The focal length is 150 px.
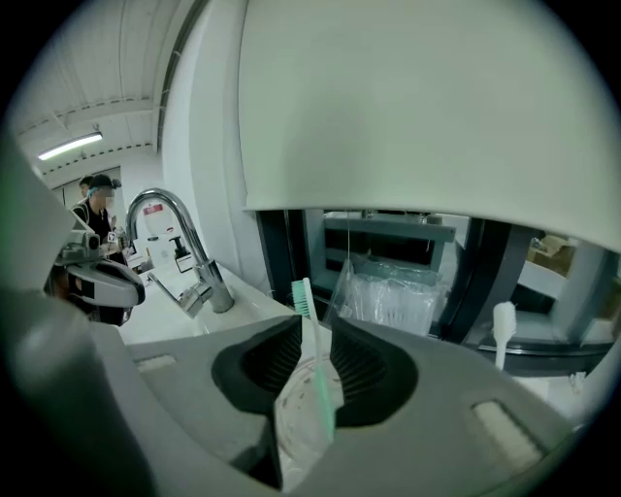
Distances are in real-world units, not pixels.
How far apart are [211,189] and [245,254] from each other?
0.29 meters

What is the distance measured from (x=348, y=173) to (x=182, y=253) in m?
0.64

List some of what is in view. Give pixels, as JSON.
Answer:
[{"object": "white brush", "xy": [505, 324]}, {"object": "toothbrush", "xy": [313, 330]}]

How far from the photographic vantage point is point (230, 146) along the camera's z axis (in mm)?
446

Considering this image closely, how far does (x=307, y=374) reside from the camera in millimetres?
149

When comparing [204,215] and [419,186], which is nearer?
[419,186]

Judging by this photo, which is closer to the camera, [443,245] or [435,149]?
[435,149]

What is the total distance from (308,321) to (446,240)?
819mm

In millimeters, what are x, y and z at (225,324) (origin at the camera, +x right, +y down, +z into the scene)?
(-168, 152, 237)

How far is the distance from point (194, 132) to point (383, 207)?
2.031 ft

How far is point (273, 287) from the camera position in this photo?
0.71 m

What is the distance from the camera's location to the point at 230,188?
49.1 cm

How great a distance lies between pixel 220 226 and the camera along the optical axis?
48.9 cm

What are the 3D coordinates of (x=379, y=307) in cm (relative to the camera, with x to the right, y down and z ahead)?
(21.4, 19.7, 42.4)

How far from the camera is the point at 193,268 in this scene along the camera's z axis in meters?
0.23

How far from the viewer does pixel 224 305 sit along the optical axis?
0.858ft

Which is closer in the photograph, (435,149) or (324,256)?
(435,149)

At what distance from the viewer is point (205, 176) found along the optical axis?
0.41 metres
